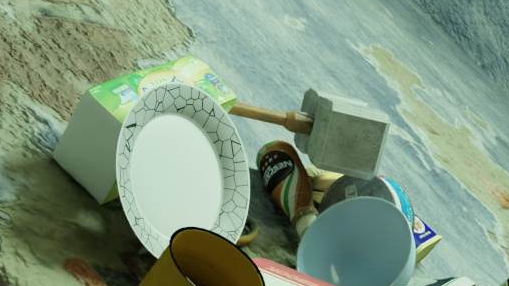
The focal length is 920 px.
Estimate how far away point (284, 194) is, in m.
1.188
